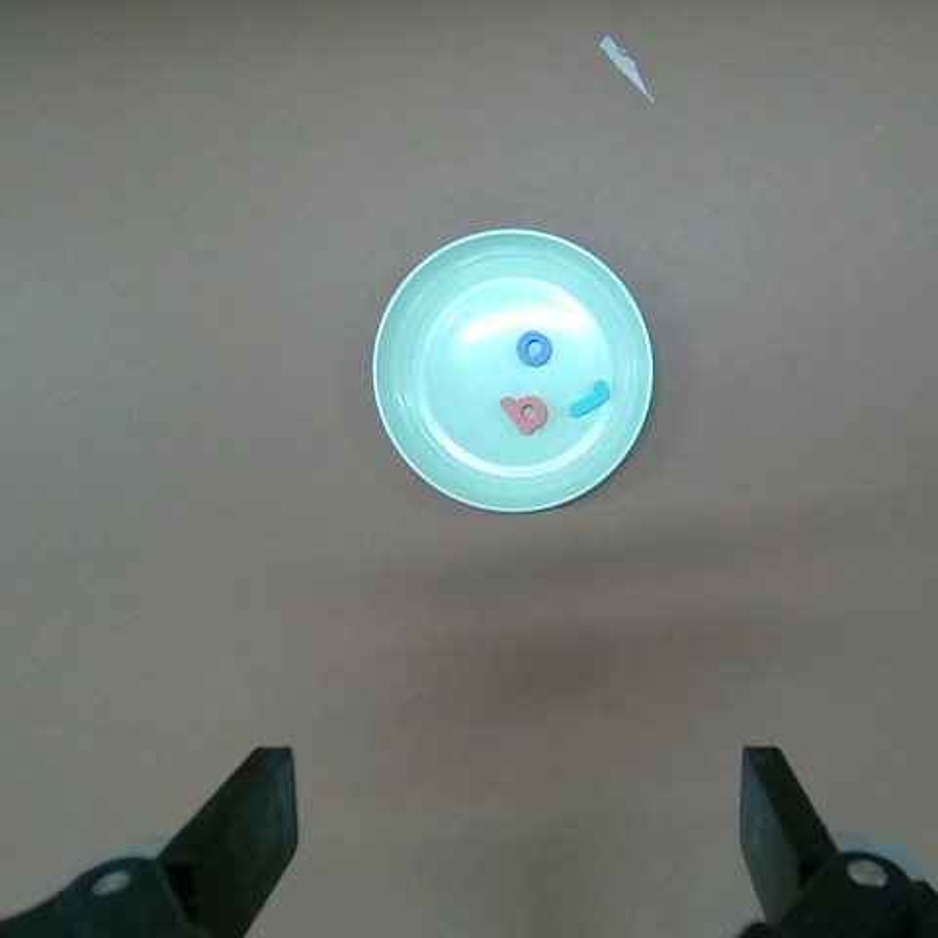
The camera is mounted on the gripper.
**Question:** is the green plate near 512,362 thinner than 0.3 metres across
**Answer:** Yes.

